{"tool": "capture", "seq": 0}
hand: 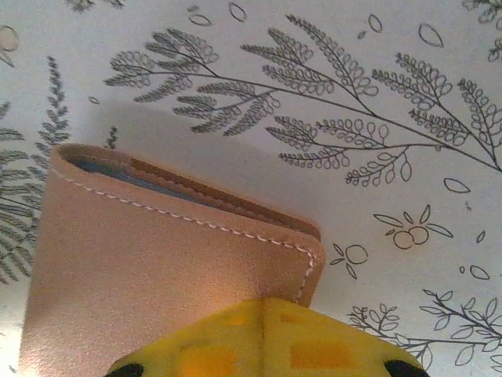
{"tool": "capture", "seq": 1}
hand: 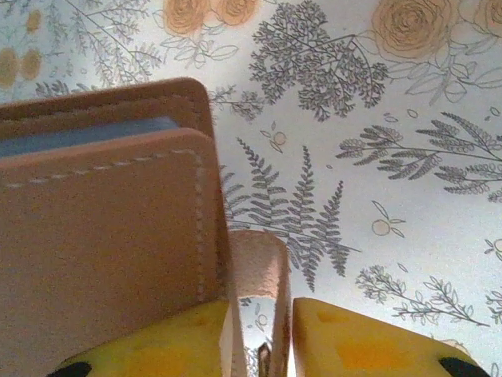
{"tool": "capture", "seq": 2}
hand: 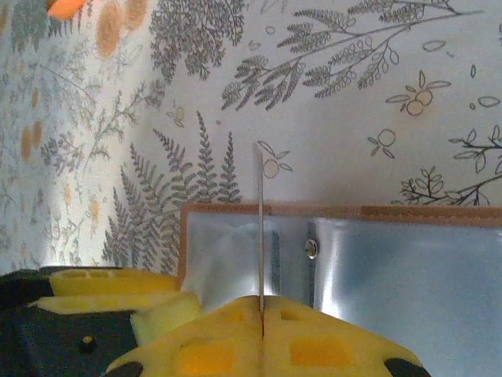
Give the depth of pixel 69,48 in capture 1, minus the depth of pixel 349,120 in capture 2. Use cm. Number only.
18.2
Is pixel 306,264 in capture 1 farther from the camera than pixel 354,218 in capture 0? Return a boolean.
true
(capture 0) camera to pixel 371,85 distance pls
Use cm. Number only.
9.5
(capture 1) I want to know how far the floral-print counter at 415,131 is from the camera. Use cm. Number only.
18.6
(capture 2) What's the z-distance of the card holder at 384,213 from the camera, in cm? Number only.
12.3
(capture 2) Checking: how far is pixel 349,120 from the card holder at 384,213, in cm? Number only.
3.5
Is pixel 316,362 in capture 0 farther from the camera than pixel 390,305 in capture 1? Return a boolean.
false
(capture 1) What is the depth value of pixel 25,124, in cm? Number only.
6.8
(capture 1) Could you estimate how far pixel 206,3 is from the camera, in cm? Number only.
24.7
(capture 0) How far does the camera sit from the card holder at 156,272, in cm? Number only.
9.6
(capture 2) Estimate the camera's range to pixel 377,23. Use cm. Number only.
12.6
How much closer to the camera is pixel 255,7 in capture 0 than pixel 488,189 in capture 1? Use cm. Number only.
7.4
